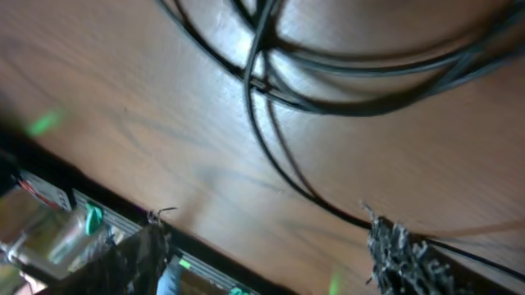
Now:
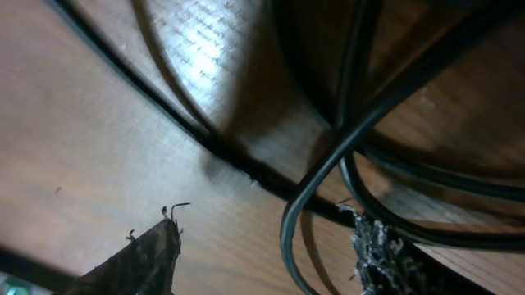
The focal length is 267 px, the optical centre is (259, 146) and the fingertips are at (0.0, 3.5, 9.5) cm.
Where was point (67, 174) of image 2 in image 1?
[132, 95]
